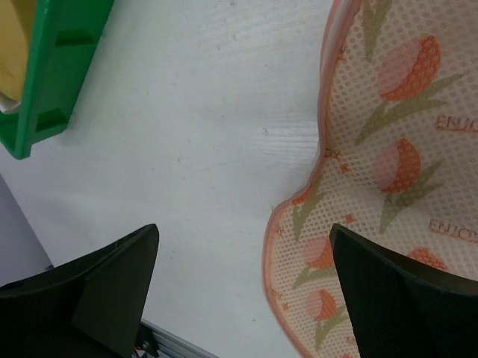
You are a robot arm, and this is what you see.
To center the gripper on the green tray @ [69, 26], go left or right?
left
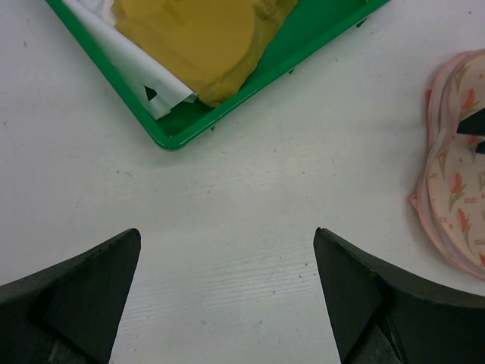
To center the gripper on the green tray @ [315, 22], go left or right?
right
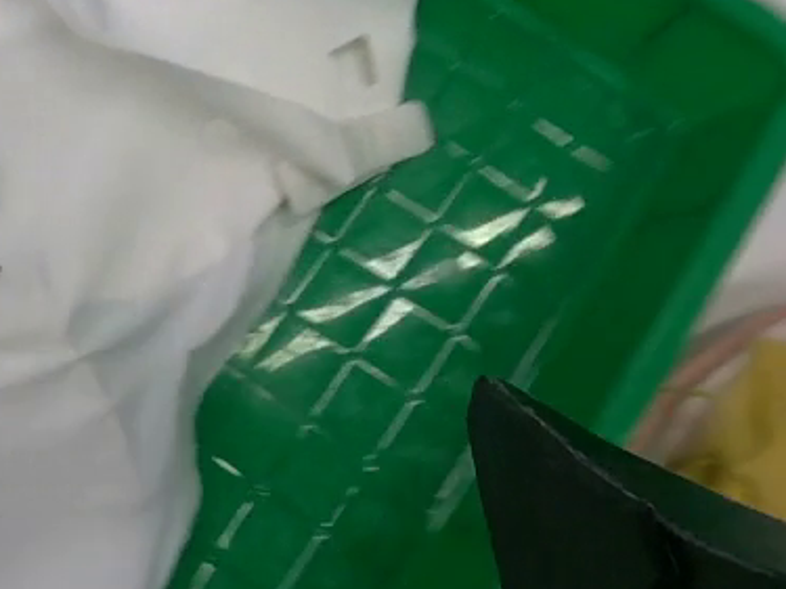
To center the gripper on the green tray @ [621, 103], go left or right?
right
